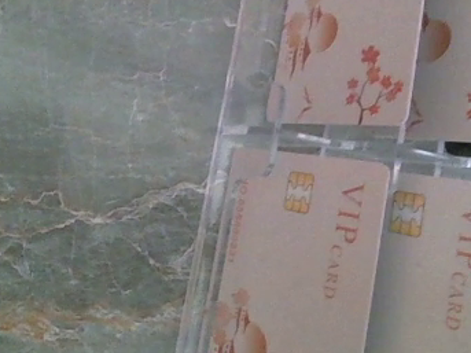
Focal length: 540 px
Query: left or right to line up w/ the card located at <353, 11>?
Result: right
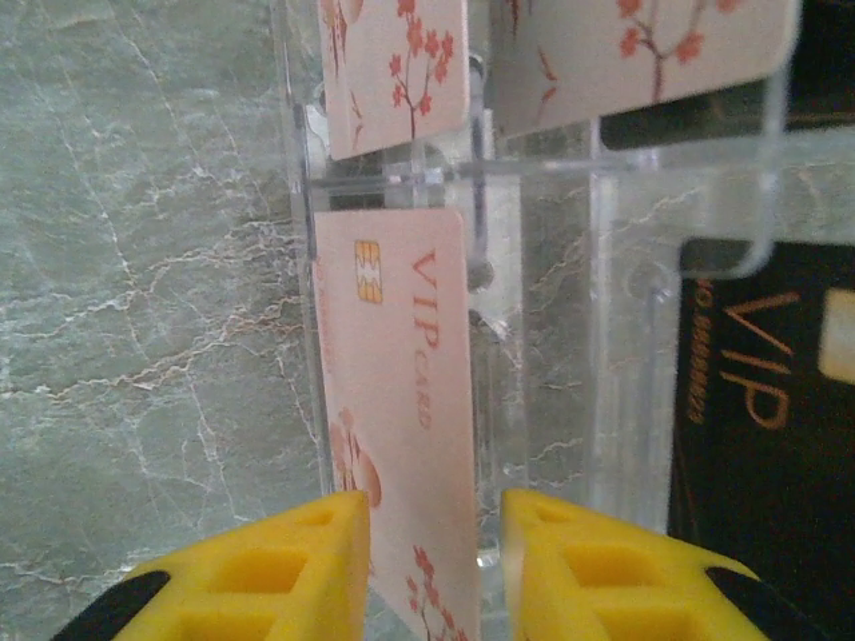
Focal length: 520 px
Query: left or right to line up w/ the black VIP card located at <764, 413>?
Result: right
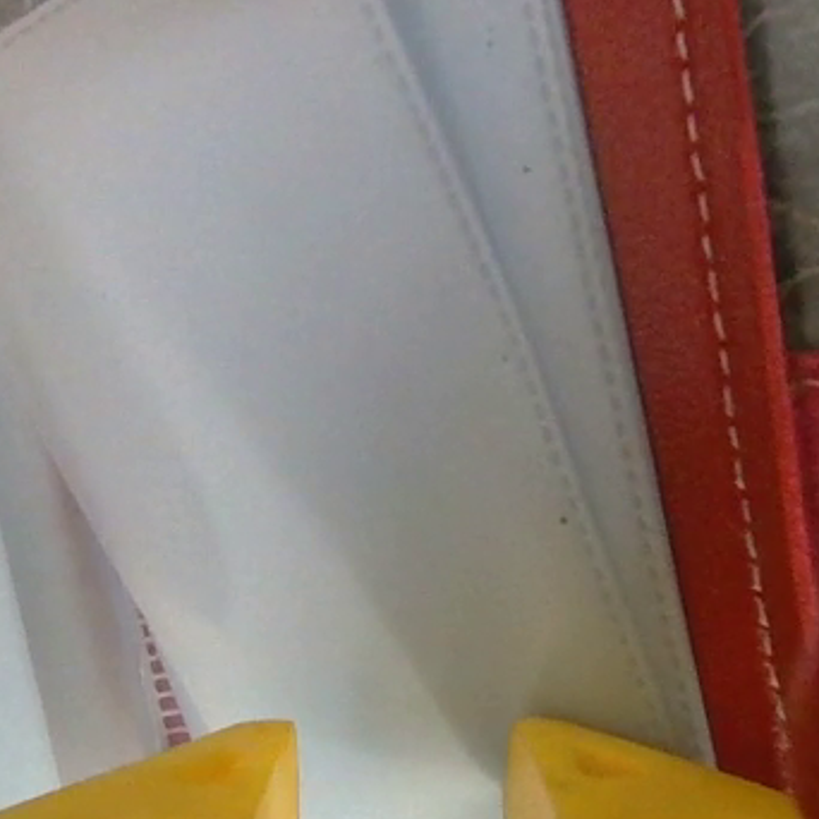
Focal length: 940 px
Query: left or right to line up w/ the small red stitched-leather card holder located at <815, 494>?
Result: right
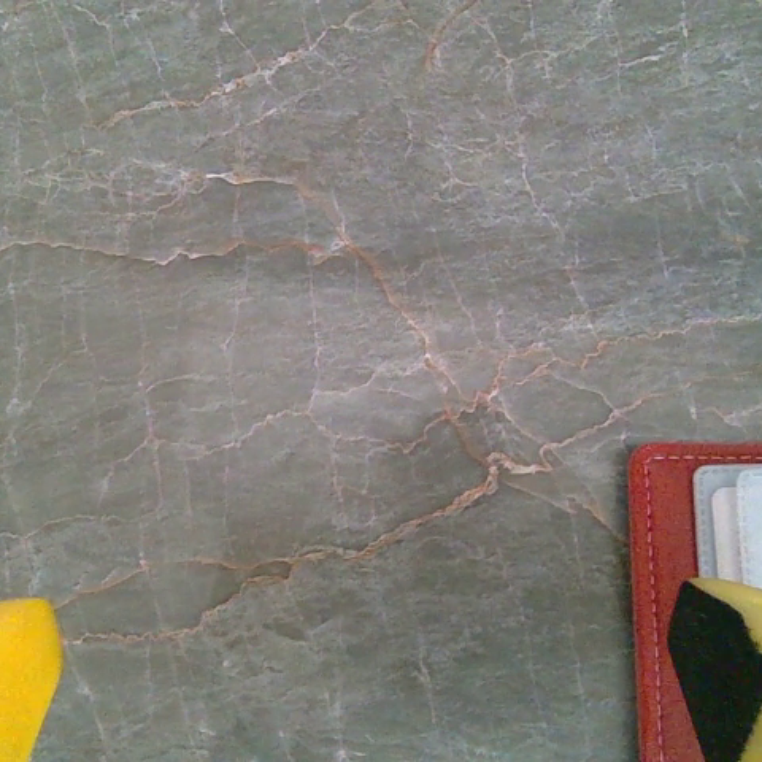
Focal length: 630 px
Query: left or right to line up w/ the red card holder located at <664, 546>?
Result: right
